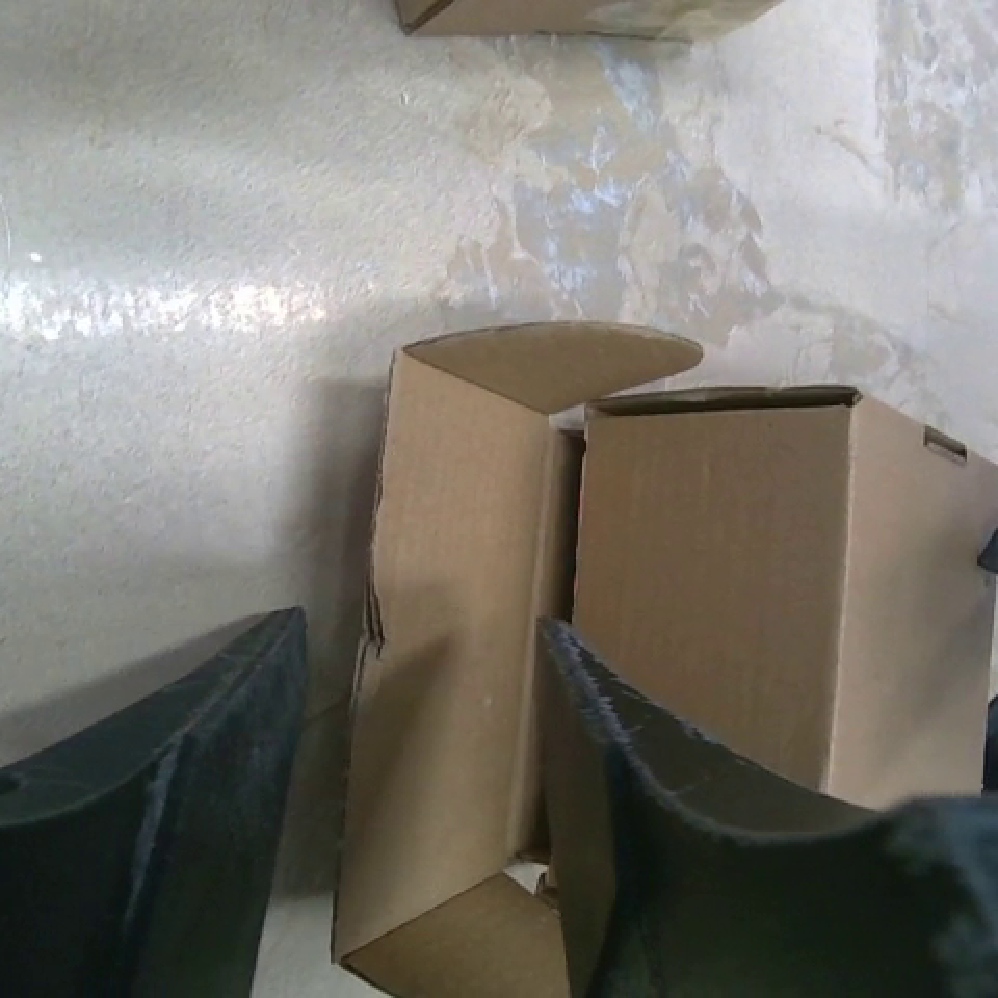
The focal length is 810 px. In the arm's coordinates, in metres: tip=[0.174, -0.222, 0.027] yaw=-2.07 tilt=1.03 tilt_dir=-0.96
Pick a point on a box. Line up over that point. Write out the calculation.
Box: at (475, 535)
Spot straight below the gripper: (411, 638)
Error right in the image ≈ 0.016 m
Error up in the image ≈ 0.019 m
Image right, in the arm's axes = (cos(yaw), sin(yaw)) = (cos(-2.07), sin(-2.07)) = (-0.479, -0.878)
Image up, in the arm's axes = (-sin(yaw), cos(yaw)) = (0.878, -0.479)
Move = error right × image right + error up × image up = 0.016 × (-0.479, -0.878) + 0.019 × (0.878, -0.479) = (0.009, -0.023) m
New position = tip + move = (0.174, -0.222) + (0.009, -0.023) = (0.183, -0.245) m
Distance to move = √(0.009² + (-0.023)²) = 0.025 m
Lined up already (within 0.02 m)? 0.025 ≥ 0.02, so no
